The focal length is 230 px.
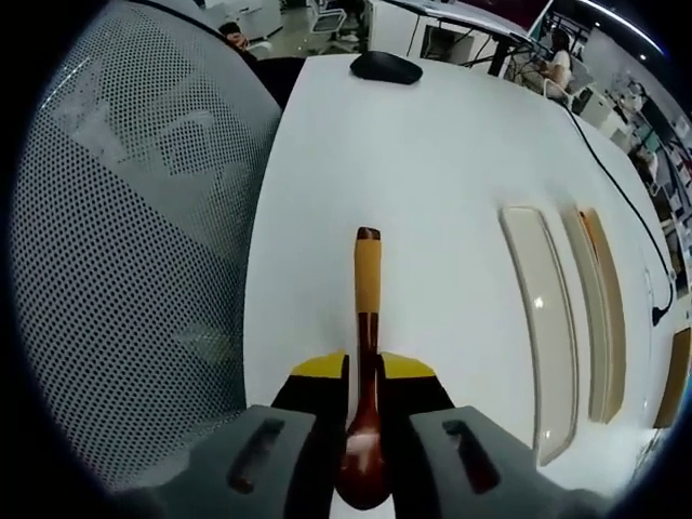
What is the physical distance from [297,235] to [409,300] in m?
0.09

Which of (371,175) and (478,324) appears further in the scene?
(371,175)

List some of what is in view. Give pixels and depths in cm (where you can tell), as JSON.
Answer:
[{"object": "black mouse", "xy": [386, 67], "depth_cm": 23.3}, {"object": "spoon", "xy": [368, 323], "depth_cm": 12.7}, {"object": "wooden tray", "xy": [600, 314]}, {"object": "pale tray", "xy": [541, 323], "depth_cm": 12.9}]

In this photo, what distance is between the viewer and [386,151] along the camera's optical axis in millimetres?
188

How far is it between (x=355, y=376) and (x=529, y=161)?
0.28m

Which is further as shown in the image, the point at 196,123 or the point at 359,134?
the point at 359,134

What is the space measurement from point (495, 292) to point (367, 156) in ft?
0.49

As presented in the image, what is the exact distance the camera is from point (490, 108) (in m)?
0.24

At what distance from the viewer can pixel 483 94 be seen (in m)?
0.26

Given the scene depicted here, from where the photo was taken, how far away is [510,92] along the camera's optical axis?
0.927 ft

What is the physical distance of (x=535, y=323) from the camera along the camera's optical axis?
130 mm

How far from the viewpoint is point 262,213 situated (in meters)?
0.16

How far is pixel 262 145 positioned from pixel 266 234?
117 millimetres

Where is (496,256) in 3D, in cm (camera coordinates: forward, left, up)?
(15.1, -10.5, -0.3)

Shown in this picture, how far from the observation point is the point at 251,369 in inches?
4.67

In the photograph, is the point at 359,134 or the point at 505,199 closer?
the point at 505,199

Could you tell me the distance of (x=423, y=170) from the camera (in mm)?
180

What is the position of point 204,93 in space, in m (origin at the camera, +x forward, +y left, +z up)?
(0.125, 0.130, 0.135)
